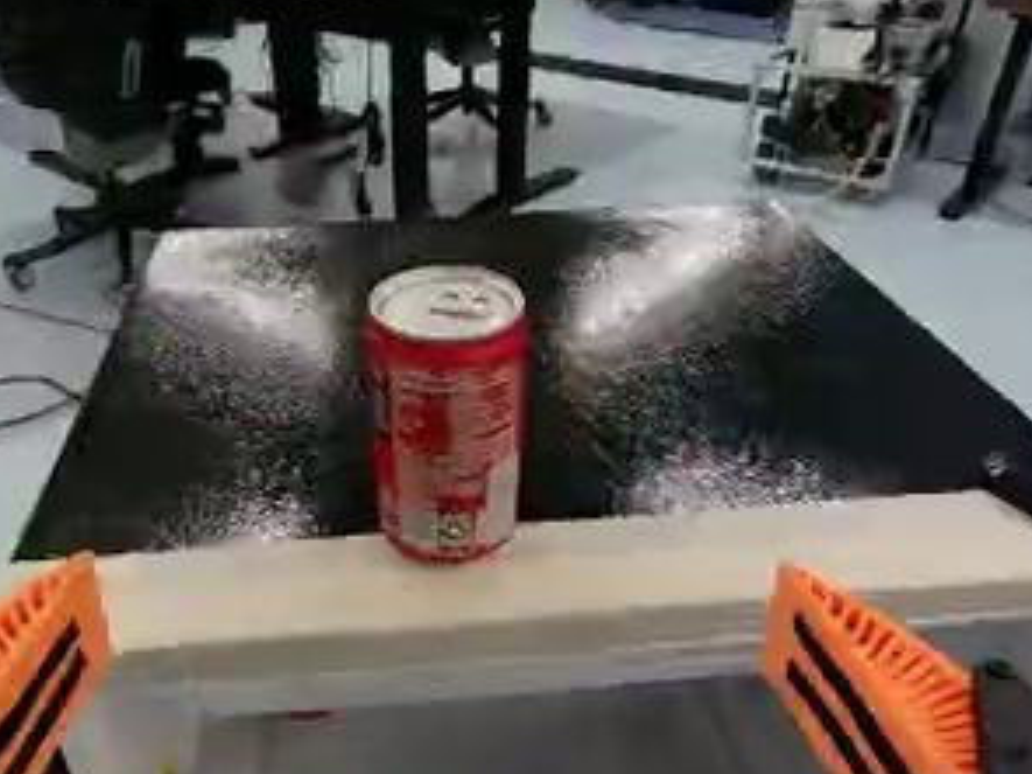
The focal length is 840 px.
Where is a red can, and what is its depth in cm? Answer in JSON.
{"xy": [446, 327], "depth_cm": 27.4}
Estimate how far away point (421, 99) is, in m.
2.154
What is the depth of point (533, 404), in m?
0.423
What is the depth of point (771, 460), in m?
0.382
